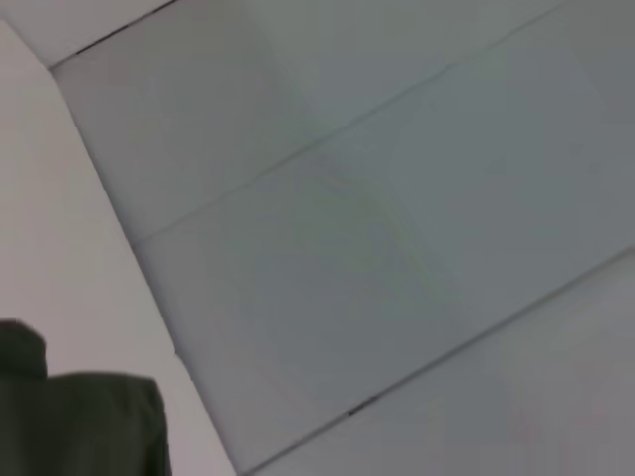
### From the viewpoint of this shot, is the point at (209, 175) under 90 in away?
Yes

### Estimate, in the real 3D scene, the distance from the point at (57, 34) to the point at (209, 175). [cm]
36.6 cm

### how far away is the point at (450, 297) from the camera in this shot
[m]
0.796 m

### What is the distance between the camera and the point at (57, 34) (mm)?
1010 mm

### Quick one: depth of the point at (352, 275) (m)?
0.832 m

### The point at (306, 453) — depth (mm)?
760 mm

